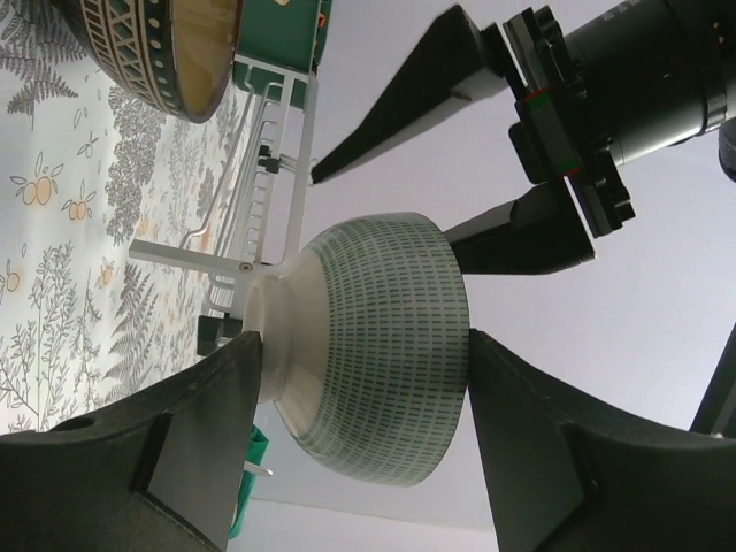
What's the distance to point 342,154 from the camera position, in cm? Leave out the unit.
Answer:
17.5
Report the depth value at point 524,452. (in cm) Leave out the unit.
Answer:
8.8
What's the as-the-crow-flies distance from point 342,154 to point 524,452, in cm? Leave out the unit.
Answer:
12.6
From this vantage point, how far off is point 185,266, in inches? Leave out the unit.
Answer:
10.5
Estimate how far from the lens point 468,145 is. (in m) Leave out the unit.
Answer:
0.735
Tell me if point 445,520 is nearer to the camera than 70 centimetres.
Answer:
No.
